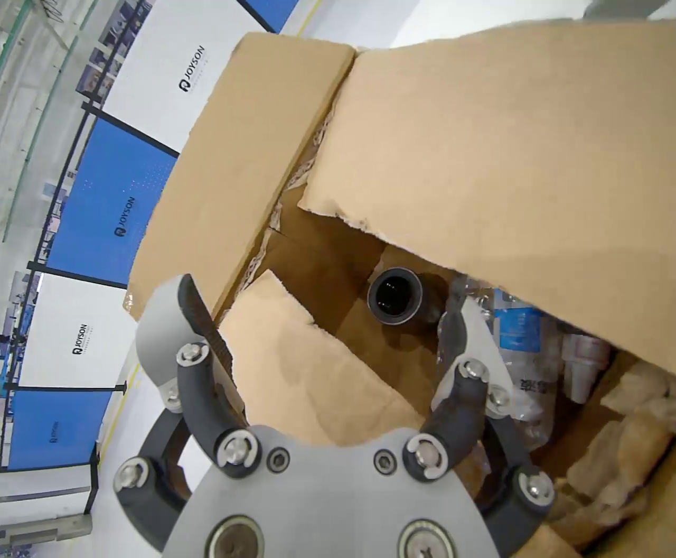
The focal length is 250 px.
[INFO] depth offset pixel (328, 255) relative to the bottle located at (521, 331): 0.3 ft
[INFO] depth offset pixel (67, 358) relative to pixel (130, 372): -1.5 ft
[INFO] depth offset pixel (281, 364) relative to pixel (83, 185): -6.1 ft
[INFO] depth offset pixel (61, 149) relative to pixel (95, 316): 2.4 ft
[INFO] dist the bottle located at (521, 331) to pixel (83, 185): 9.9 ft
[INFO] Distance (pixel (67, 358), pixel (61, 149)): 9.8 ft
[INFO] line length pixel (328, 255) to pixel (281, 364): 0.4 ft
